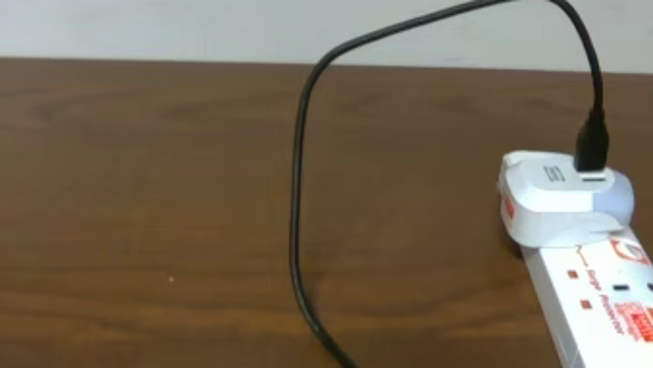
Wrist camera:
Prompt: The spot at [613, 313] — depth? In inches, please. Answer in JSON.
Response: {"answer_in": 11.2}

Prompt: How far into the scene is the spot at [126, 89], counting from the camera? In inches, please. Answer in JSON.
Response: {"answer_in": 22.0}

Prompt: What's the z-distance of the spot at [33, 158] from the camera? In inches, please. Answer in JSON.
Response: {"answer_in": 18.3}

Prompt: How far from the spot at [453, 365] is the spot at [584, 243]? In inches, please. Answer in JSON.
Response: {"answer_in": 4.1}

Prompt: Give me the depth of the spot at [584, 243]. In inches, please. Answer in JSON.
Response: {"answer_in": 12.9}

Prompt: How far away from the viewer does the spot at [261, 270] sit? In inches, please. Answer in JSON.
Response: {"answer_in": 13.9}

Prompt: Tell me the distance between the spot at [33, 158] and the spot at [89, 232]. In inches, please. Answer in JSON.
Response: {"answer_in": 4.2}

